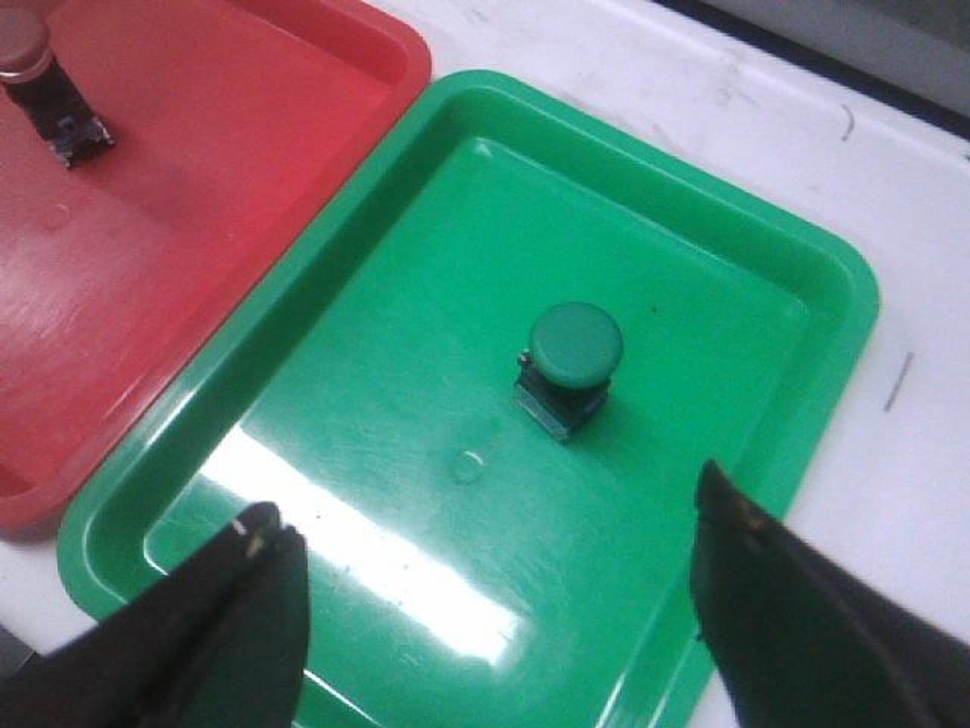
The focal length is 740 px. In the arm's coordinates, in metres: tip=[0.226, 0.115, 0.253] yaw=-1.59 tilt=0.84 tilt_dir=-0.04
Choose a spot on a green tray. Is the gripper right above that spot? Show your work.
Green tray: pixel (381, 502)
Spot straight below the gripper: (488, 667)
Gap right in the image ~ -0.048 m
Gap up in the image ~ 0.069 m
Image right, in the arm's axes = (cos(yaw), sin(yaw)) = (cos(-1.59), sin(-1.59)) = (-0.019, -1.000)
Image up, in the arm's axes = (-sin(yaw), cos(yaw)) = (1.000, -0.019)
Move = gap right * image right + gap up * image up = -0.048 * (-0.019, -1.000) + 0.069 * (1.000, -0.019) = (0.070, 0.047) m
New position = tip + move = (0.226, 0.115) + (0.070, 0.047) = (0.296, 0.162) m
Distance to move = sqrt(0.070**2 + 0.047**2) = 0.084 m
Lined up (within 0.02 m)? 0.084 >= 0.02, so no
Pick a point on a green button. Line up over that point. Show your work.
Green button: pixel (572, 366)
Spot straight below the gripper: (488, 667)
Gap right in the image ~ 0.034 m
Gap up in the image ~ 0.102 m
Image right, in the arm's axes = (cos(yaw), sin(yaw)) = (cos(-1.59), sin(-1.59)) = (-0.019, -1.000)
Image up, in the arm's axes = (-sin(yaw), cos(yaw)) = (1.000, -0.019)
Move = gap right * image right + gap up * image up = 0.034 * (-0.019, -1.000) + 0.102 * (1.000, -0.019) = (0.101, -0.036) m
New position = tip + move = (0.226, 0.115) + (0.101, -0.036) = (0.327, 0.079) m
Distance to move = sqrt(0.101**2 + (-0.036)**2) = 0.107 m
Lined up to begin with (within 0.02 m)? 0.107 >= 0.02, so no
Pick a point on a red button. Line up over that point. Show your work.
Red button: pixel (44, 91)
Spot straight below the gripper: (488, 667)
Gap right in the image ~ -0.214 m
Gap up in the image ~ 0.259 m
Image right, in the arm's axes = (cos(yaw), sin(yaw)) = (cos(-1.59), sin(-1.59)) = (-0.019, -1.000)
Image up, in the arm's axes = (-sin(yaw), cos(yaw)) = (1.000, -0.019)
Move = gap right * image right + gap up * image up = -0.214 * (-0.019, -1.000) + 0.259 * (1.000, -0.019) = (0.263, 0.209) m
New position = tip + move = (0.226, 0.115) + (0.263, 0.209) = (0.489, 0.324) m
Distance to move = sqrt(0.263**2 + 0.209**2) = 0.336 m
Lined up to begin with (within 0.02 m)? 0.336 >= 0.02, so no
